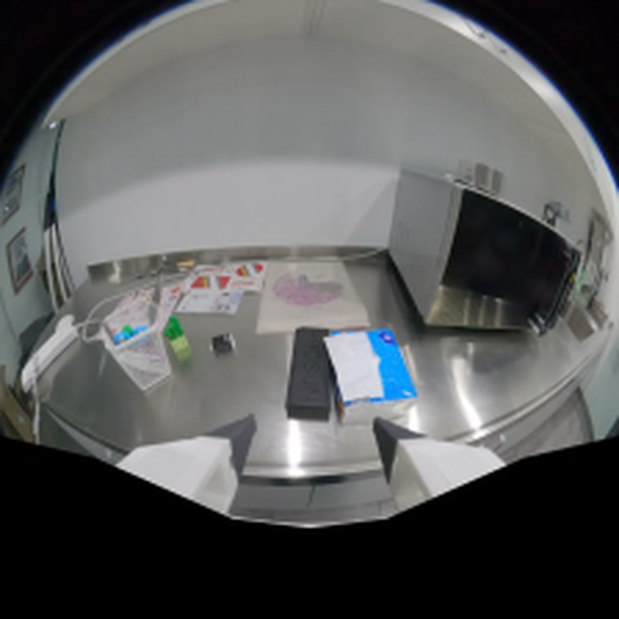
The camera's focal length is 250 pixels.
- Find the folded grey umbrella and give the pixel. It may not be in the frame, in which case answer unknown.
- unknown
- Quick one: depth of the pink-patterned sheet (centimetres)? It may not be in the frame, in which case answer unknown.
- Maybe 56.0 centimetres.
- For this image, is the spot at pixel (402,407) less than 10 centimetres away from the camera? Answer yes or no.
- no
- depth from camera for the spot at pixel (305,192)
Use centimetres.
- Around 61.4 centimetres.
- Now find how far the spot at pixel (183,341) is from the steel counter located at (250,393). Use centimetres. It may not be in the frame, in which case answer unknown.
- Roughly 17.3 centimetres.
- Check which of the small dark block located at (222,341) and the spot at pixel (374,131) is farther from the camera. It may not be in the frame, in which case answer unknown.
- It would be the spot at pixel (374,131).
